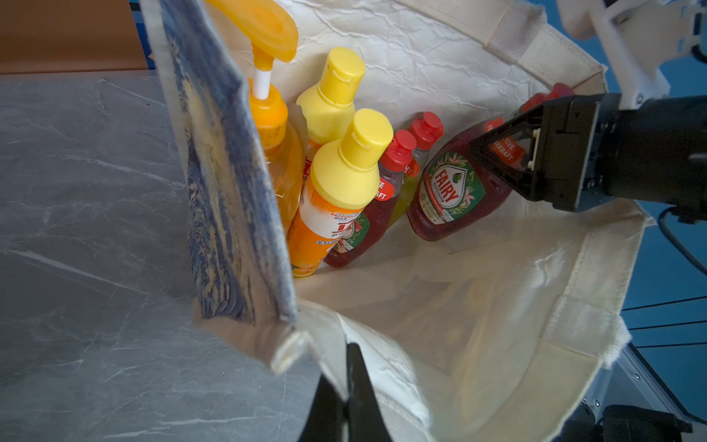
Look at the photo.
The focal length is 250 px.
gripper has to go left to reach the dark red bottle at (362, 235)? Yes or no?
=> No.
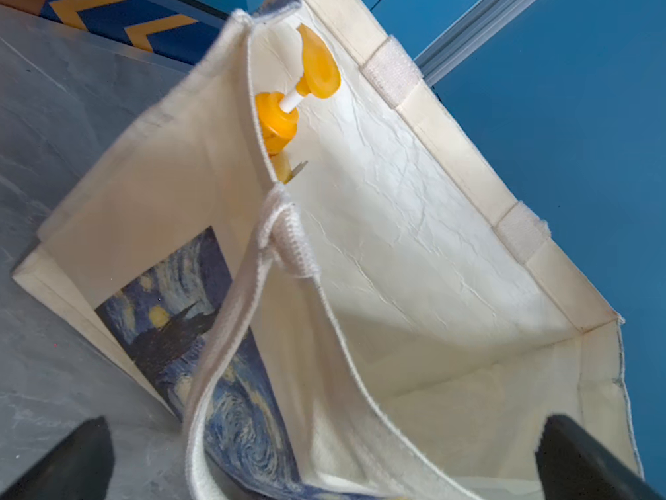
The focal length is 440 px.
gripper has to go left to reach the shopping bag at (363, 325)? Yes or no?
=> No.
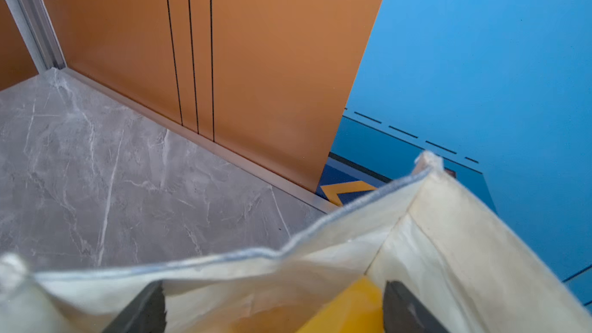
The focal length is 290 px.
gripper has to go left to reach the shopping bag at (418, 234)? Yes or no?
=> No.
